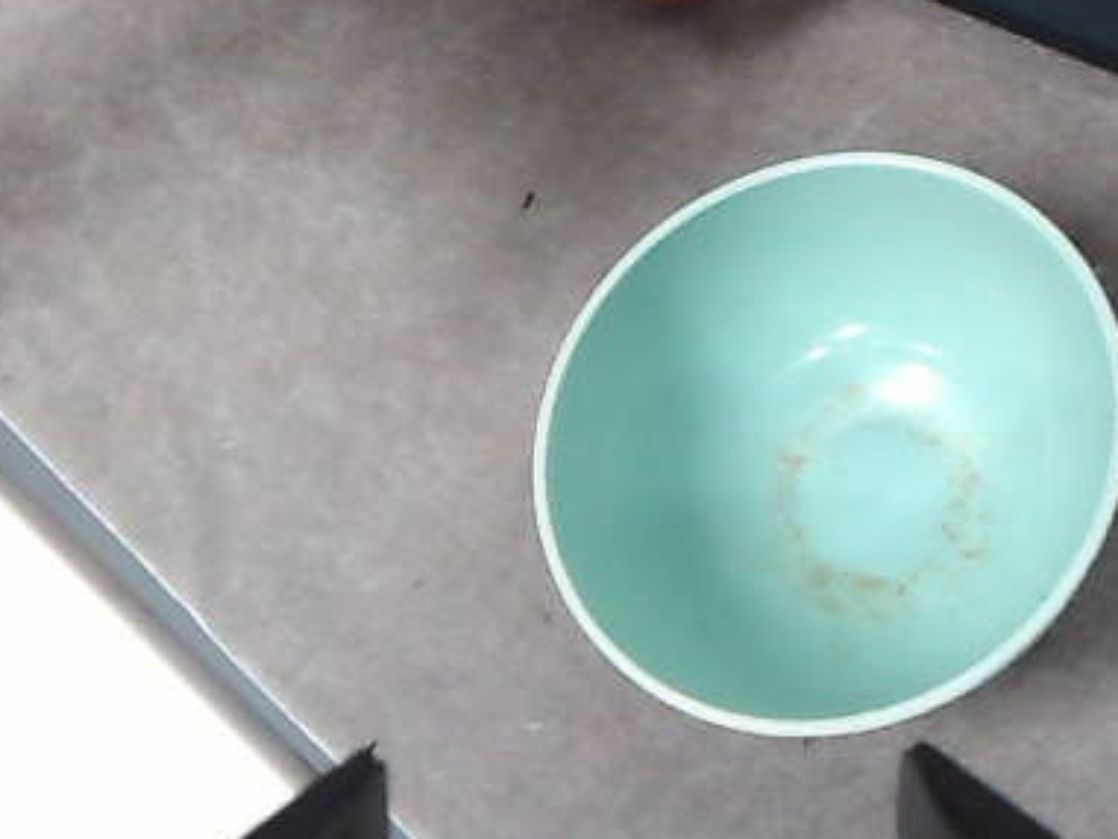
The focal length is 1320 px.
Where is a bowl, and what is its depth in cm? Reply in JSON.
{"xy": [831, 432], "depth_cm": 31.6}
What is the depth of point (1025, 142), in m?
0.318
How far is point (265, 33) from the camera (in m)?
0.439
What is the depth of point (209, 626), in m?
0.375
